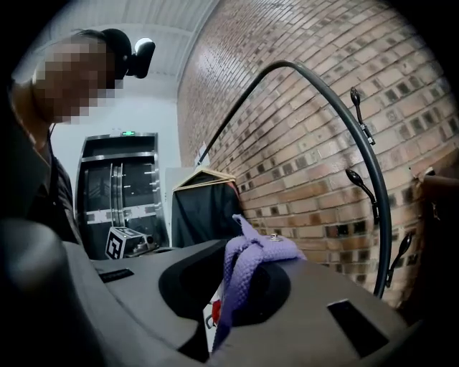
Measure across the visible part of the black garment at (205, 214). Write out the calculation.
True size ≈ 46.1 cm
Opposite edges: (172, 220), (241, 208)
Apparent size = √((241 − 172)² + (220 − 208)²) = 70 px
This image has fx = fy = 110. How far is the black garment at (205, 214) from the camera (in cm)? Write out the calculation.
Distance = focal length × true size / apparent size = 110 × 46.1 / 70 = 72.4 cm
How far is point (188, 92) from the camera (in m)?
1.786
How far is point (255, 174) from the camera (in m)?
0.640
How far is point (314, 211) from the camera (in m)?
0.379
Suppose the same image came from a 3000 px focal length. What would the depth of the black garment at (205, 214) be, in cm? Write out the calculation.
Distance = focal length × true size / apparent size = 3000 × 46.1 / 70 = 1975.7 cm
